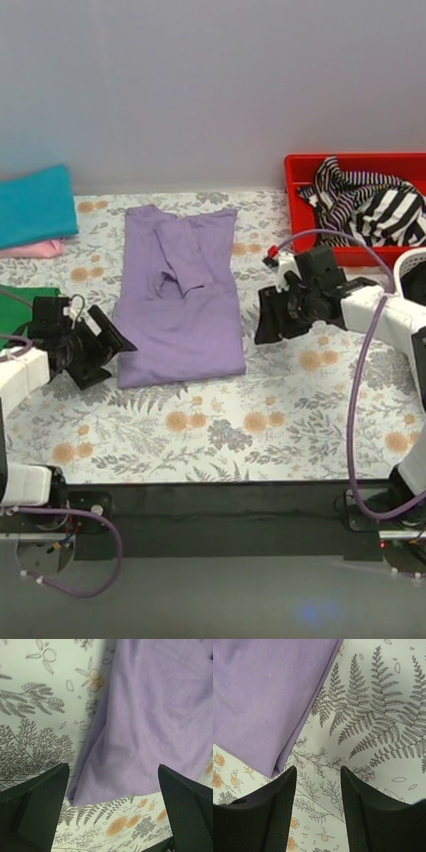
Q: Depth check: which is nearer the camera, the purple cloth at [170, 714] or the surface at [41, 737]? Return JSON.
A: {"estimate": "surface at [41, 737]"}
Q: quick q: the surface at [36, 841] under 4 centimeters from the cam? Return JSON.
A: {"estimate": false}
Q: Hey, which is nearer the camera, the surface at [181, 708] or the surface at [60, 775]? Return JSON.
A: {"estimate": "surface at [60, 775]"}
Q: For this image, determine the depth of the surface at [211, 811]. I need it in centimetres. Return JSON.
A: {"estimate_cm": 6.5}
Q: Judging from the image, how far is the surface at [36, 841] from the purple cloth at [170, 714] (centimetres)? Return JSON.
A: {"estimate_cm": 17.9}
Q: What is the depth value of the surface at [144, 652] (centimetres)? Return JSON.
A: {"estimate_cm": 14.3}
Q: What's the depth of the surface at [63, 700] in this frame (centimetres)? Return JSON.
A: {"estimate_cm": 13.5}
